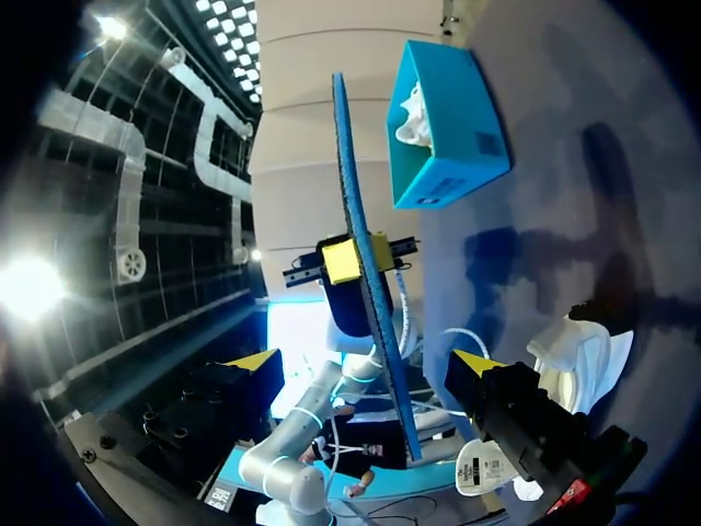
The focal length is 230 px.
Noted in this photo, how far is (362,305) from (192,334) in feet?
16.947

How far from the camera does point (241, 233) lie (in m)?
5.414

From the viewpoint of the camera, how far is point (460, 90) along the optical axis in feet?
0.931

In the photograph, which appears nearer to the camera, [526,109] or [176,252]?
[526,109]

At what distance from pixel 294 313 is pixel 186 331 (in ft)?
11.790

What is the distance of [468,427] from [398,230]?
1.600 meters

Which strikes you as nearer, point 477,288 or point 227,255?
point 477,288

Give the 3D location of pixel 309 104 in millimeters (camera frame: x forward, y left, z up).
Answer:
(1735, 541, 1568)

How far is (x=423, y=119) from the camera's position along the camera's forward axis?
1.415ft

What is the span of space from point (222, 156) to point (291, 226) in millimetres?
4432

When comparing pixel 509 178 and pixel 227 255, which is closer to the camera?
pixel 509 178

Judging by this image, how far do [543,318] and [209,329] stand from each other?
221.74 inches

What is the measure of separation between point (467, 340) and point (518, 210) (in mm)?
344

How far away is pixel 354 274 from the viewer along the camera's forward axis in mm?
150

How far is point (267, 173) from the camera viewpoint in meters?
1.647

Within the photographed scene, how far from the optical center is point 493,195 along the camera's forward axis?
368mm

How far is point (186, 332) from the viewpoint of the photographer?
352.8cm

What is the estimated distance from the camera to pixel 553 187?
0.214 meters

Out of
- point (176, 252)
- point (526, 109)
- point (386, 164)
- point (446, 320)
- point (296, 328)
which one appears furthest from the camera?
point (176, 252)

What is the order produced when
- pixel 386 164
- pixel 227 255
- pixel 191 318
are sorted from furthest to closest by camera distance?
1. pixel 227 255
2. pixel 191 318
3. pixel 386 164

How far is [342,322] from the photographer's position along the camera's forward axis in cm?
24.2

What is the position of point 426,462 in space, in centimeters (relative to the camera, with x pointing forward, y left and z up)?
(99.1, -36.3, -116.6)

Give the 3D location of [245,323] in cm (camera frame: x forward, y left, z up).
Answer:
(549.5, 324.6, -146.0)
